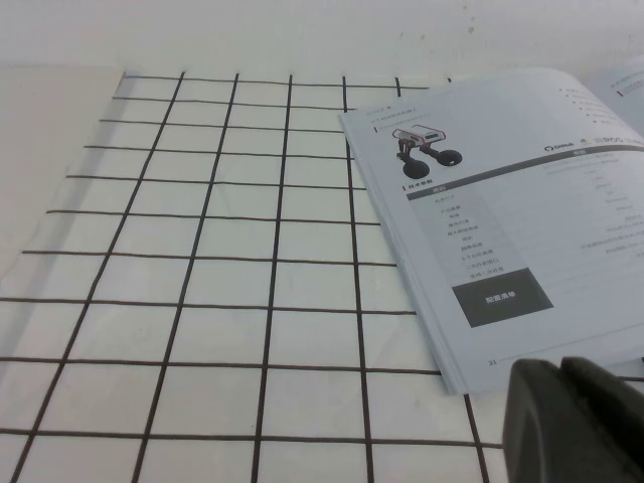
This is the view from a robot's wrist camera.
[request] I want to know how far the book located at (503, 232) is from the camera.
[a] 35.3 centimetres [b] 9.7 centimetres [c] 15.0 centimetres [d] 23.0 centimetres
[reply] a
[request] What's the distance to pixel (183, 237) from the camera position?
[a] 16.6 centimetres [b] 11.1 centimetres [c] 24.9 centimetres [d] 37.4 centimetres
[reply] d
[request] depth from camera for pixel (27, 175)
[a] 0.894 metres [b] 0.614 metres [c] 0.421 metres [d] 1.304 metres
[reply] c
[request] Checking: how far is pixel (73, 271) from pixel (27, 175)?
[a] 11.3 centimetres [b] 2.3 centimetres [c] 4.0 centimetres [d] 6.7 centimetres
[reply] a
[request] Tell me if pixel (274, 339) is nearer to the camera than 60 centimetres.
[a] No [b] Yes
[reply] b
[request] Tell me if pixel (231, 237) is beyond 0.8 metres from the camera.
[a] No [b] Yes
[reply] a
